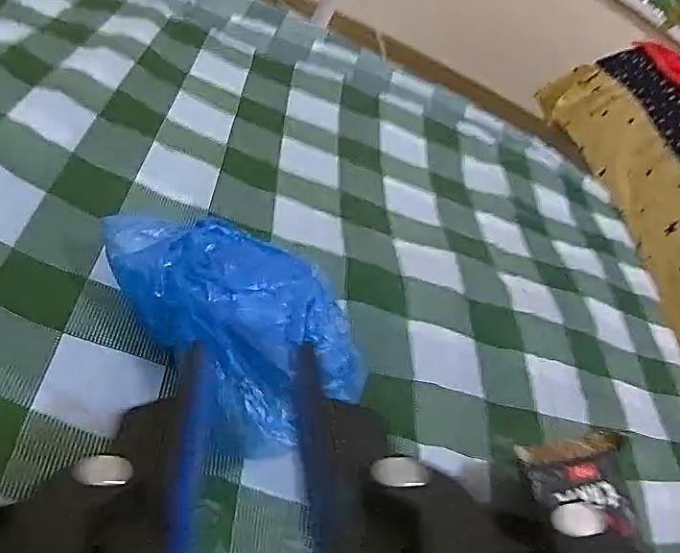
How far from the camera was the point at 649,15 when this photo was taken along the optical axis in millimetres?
1300

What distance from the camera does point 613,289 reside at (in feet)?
1.121

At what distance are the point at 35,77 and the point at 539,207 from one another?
31.1cm

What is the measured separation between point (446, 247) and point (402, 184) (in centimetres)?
5.2

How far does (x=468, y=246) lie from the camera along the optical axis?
12.09 inches

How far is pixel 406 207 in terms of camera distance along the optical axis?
31.0 cm

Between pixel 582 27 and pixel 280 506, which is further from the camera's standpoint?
pixel 582 27

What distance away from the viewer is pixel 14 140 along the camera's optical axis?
19.9 centimetres

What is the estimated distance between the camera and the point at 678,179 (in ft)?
2.275

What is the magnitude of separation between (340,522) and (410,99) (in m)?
0.360

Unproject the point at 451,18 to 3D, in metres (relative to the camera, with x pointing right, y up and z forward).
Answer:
(0.293, 0.627, 1.357)

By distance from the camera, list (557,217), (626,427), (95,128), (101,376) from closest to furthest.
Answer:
(101,376)
(95,128)
(626,427)
(557,217)

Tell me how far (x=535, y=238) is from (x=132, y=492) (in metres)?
0.313

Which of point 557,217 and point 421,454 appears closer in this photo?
point 421,454

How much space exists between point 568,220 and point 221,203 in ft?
0.831

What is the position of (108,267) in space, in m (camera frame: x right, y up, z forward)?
(-0.077, 0.002, 0.188)

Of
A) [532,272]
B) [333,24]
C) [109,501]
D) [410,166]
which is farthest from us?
[333,24]

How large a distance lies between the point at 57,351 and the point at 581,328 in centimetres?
24.9

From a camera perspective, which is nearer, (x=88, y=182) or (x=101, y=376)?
(x=101, y=376)

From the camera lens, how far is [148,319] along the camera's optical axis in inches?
6.53

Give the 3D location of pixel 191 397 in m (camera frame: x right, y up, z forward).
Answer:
(-0.025, -0.021, 0.099)

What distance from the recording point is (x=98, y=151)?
0.223m

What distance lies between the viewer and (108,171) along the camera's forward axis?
219 mm
